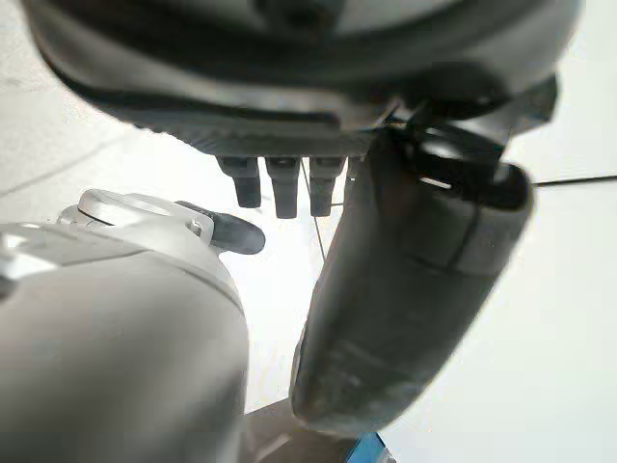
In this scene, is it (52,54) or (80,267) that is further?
(80,267)

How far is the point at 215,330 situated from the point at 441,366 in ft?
0.327

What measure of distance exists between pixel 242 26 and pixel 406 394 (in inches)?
2.80

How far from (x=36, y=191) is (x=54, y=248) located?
1.873 feet

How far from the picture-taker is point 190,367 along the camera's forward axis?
0.111 meters

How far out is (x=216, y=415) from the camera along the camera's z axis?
0.383ft

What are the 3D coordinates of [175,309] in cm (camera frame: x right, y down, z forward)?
(-5.9, 2.6, 12.0)

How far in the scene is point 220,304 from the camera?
143 mm

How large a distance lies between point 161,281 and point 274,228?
20.26 inches

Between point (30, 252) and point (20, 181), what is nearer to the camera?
point (30, 252)

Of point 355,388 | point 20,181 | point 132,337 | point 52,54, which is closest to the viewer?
point 52,54

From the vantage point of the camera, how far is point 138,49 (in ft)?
0.126

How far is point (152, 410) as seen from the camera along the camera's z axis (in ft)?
0.312

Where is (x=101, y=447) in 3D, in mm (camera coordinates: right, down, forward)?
(-60, 56, 81)

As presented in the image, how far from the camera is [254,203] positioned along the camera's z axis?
4.84 inches

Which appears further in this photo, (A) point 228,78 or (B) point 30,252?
(B) point 30,252

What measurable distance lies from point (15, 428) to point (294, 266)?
59.8 centimetres

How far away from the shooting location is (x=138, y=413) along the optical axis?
0.091 m

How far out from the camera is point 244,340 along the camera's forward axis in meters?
0.154

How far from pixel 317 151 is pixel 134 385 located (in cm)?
9.3

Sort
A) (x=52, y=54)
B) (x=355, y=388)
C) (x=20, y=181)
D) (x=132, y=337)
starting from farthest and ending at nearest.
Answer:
(x=20, y=181) > (x=132, y=337) > (x=355, y=388) > (x=52, y=54)

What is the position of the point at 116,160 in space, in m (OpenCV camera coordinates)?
(-0.387, -0.160, 0.555)

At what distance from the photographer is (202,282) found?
14.6cm
